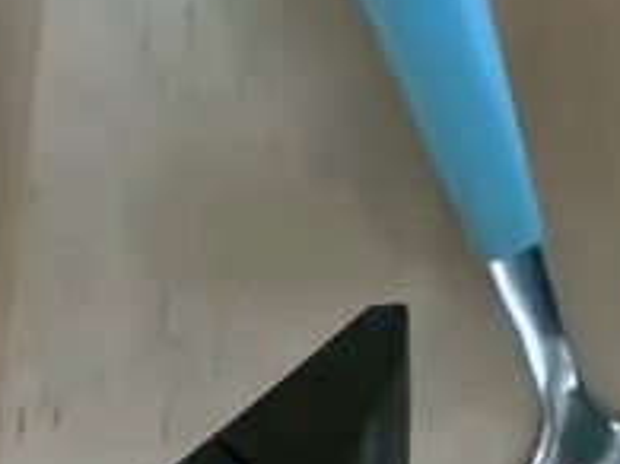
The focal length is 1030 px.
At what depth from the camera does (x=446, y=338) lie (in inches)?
4.94

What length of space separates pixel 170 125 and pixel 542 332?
0.049m

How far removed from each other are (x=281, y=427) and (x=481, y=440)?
0.057 m

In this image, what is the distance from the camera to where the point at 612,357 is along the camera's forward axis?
12.6 cm

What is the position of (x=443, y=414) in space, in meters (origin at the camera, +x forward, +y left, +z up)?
(0.129, -0.017, -0.023)

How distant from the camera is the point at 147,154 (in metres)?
0.118

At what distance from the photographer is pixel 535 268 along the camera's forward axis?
0.391 feet

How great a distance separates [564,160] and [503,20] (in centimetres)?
1.8

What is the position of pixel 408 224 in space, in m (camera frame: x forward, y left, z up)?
(0.121, -0.012, 0.001)

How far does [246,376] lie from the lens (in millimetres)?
127

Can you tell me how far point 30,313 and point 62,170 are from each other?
1.7 centimetres

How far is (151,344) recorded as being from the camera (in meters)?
0.125

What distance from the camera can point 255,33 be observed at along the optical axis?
0.372 ft

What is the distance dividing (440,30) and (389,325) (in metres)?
0.031

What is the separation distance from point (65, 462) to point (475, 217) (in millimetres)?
57

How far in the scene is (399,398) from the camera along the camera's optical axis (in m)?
0.089

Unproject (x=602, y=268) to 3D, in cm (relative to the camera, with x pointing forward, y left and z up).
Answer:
(12.3, -3.5, -0.4)

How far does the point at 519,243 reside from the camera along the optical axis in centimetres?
11.7
